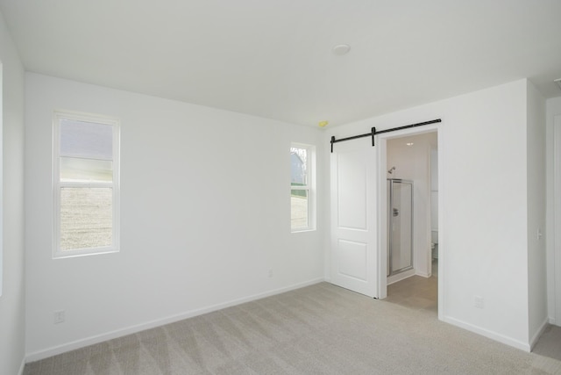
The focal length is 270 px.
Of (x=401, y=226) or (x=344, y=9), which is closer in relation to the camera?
(x=344, y=9)

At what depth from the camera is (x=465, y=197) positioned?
10.0ft

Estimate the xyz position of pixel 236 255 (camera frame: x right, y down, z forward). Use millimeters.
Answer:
(-604, 920, 3734)

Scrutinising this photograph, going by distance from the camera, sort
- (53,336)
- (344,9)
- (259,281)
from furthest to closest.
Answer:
(259,281) → (53,336) → (344,9)

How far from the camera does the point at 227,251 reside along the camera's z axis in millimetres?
3654

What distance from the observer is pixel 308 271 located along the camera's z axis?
4.52m

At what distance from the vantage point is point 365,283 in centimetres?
407

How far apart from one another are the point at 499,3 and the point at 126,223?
355cm

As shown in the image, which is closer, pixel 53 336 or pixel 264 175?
pixel 53 336

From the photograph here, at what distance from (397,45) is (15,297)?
11.4 ft

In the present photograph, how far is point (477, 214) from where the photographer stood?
297 centimetres

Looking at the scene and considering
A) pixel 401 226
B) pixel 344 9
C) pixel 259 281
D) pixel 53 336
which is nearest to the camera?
pixel 344 9

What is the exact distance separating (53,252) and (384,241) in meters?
3.94

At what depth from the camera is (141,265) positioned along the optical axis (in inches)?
119

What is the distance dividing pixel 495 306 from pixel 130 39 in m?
4.13

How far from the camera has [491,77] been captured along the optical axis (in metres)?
2.64

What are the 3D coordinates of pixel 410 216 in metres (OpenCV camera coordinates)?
(2.43, 0.54, 5.12)

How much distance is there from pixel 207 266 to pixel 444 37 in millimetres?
3334

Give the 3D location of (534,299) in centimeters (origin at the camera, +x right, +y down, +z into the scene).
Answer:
(258, 113, 279)

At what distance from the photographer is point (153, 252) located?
122 inches

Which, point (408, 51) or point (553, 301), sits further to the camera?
point (553, 301)

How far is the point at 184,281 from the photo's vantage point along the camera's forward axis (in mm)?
3309

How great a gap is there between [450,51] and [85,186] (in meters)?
3.59
